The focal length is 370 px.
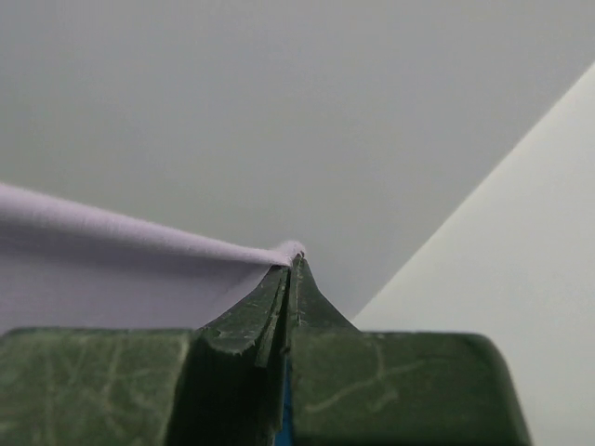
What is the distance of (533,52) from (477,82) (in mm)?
59

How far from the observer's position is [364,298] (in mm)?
667

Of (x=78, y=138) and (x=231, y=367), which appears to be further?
(x=78, y=138)

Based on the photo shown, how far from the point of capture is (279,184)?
516mm

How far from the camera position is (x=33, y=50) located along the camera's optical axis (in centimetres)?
40.7

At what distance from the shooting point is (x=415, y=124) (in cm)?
44.5

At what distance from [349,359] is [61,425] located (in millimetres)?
24

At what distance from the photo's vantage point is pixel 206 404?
0.04 meters

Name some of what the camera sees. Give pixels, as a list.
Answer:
- lilac t-shirt (112, 228)

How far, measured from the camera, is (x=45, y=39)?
1.310ft

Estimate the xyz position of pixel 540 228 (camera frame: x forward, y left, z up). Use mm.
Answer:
(390, -253, -7)

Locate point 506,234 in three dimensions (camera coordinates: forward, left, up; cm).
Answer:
(42.9, -23.7, -1.6)

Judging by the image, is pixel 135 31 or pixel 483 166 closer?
pixel 135 31

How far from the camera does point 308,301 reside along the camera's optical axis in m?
0.10

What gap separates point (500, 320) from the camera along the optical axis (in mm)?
398

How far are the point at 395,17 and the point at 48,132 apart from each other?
448 mm

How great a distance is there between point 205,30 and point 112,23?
0.10 metres

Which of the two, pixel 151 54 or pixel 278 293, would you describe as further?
pixel 151 54
